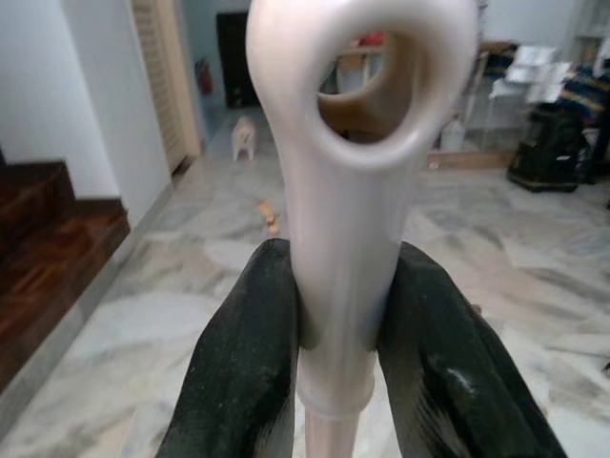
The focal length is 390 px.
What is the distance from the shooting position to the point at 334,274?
7.0 cm

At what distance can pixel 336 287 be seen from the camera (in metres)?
0.072

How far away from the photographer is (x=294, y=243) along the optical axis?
74mm

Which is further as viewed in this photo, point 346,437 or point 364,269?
point 346,437

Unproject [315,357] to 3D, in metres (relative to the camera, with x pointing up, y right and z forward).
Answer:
(-0.030, 0.001, 0.089)

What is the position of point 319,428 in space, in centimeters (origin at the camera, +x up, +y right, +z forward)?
(-5.9, 0.3, 11.4)

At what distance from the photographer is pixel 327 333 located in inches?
3.19

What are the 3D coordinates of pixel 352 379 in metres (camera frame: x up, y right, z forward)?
(-0.037, 0.011, 0.096)

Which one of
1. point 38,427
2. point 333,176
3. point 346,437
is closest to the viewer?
point 333,176

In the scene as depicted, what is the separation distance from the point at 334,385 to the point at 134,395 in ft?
3.669

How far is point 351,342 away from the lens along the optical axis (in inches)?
3.27

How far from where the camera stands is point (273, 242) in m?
0.090

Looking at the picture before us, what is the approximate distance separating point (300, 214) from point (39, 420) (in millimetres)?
1233

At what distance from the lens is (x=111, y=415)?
98.1 centimetres

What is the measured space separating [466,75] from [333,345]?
5.9 centimetres

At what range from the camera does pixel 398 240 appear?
0.072 m

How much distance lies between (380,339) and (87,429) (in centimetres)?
113.6

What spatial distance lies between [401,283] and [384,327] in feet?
0.034

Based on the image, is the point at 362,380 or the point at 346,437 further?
the point at 346,437

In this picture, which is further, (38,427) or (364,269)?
(38,427)

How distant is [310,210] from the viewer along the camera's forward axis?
65 mm

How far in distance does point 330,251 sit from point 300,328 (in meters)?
0.025

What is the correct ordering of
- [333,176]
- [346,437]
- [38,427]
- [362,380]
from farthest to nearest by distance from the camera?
[38,427], [346,437], [362,380], [333,176]
